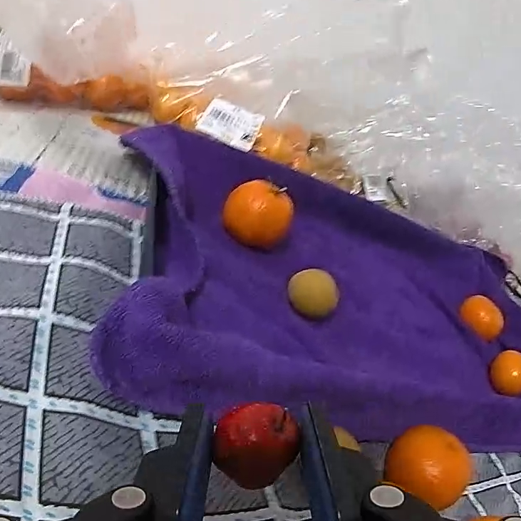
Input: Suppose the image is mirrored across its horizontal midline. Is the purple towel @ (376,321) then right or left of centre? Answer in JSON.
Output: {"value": "right"}
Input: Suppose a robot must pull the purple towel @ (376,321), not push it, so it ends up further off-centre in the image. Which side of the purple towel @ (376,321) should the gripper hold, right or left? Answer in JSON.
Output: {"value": "right"}
